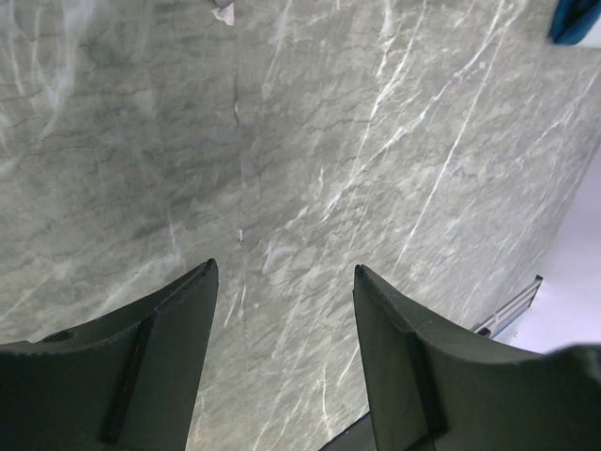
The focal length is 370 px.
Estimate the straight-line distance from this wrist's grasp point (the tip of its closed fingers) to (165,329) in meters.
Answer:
0.062

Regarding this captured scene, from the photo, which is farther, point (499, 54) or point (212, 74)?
point (499, 54)

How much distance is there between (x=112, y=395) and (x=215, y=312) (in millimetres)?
145

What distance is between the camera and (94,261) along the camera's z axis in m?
0.155

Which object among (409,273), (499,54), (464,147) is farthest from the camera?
(409,273)

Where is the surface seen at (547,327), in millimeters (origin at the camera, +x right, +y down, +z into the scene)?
(492, 197, 719)

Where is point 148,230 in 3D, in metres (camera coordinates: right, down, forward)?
(-0.067, 0.001, 0.164)

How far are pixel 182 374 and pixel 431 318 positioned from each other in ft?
0.238

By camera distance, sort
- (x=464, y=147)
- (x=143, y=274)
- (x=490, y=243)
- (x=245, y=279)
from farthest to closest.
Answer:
(x=490, y=243)
(x=464, y=147)
(x=245, y=279)
(x=143, y=274)

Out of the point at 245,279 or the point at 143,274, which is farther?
the point at 245,279

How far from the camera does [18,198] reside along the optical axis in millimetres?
128

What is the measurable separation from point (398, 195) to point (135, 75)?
19.5cm

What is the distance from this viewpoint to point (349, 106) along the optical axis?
0.203 m

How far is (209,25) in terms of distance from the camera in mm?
141

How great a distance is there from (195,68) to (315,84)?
2.47 inches

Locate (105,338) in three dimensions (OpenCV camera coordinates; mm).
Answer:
(-39, 22, 73)

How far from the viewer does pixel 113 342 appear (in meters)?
0.070

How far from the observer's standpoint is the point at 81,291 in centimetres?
15.8

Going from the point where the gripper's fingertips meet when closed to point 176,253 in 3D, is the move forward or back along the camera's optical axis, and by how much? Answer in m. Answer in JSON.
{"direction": "forward", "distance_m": 0.028}

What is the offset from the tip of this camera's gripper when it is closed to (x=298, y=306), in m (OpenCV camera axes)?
(0.005, 0.038, 0.110)

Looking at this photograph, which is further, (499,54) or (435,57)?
(499,54)

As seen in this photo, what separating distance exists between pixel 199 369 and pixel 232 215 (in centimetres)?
8.2

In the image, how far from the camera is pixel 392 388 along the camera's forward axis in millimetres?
88

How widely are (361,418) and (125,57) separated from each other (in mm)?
449

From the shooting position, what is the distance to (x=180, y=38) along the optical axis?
0.137m

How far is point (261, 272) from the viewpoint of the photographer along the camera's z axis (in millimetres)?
220

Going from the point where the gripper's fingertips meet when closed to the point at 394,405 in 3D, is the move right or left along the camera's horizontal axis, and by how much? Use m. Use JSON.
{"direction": "right", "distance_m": 0.028}
